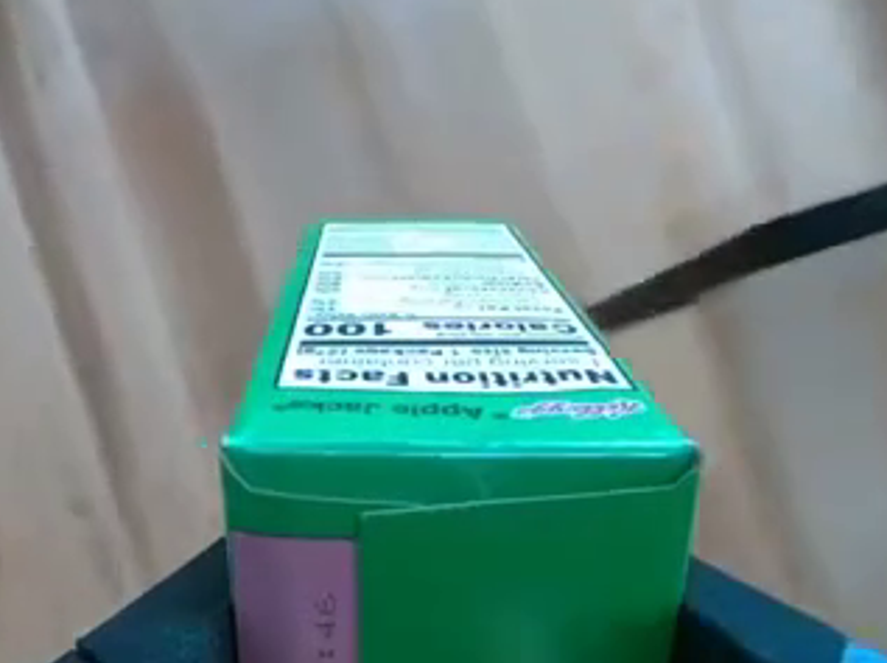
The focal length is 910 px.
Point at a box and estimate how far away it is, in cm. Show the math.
Position in the image: (463, 465)
Edge pixels: (233, 569), (684, 569)
Apparent span = 684 − 233 = 451 px
Physical span ≈ 4.0 cm
Depth = focal length × physical span ÷ apparent span = 910 × 4.0 ÷ 451 = 8.1 cm
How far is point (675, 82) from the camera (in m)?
0.38
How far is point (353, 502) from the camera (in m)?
0.08
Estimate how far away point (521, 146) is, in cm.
38.2
